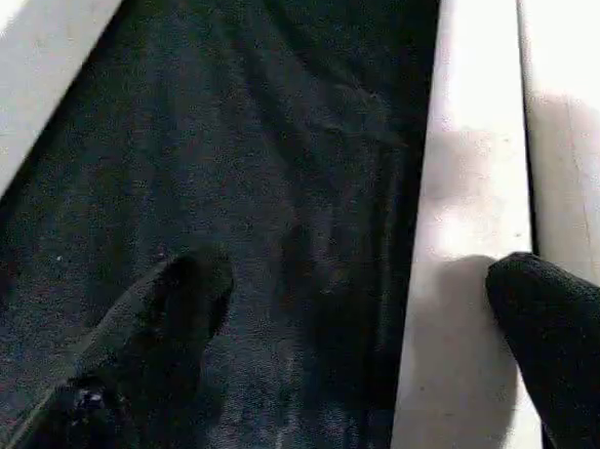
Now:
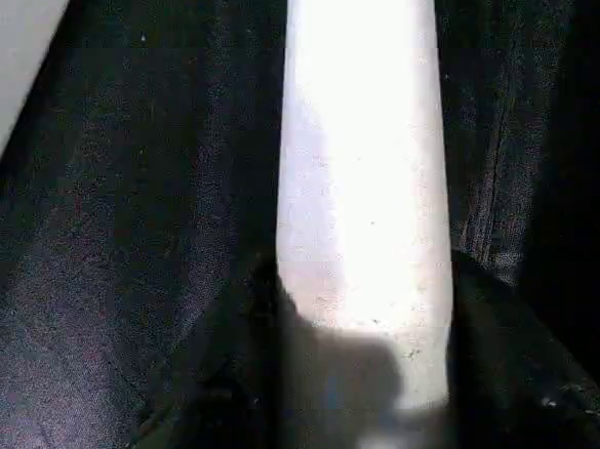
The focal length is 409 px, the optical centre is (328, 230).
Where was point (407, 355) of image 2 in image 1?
out of view
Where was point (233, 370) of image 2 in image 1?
on the gripper
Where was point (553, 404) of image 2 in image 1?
on the gripper
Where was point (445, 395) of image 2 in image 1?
out of view
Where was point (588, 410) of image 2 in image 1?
on the gripper
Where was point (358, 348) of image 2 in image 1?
out of view
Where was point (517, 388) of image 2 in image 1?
on the gripper
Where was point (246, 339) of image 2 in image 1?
on the gripper
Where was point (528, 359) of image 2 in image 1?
on the gripper
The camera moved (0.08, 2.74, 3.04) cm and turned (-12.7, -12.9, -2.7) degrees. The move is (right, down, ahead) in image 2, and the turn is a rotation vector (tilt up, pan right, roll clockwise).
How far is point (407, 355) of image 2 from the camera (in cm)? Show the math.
Match in image 1: out of view, so can't triangulate
Depth by eye: about 8.2 cm
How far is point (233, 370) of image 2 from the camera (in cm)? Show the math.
Match in image 1: it moves with the camera, so can't triangulate
Depth by eye: about 6.9 cm
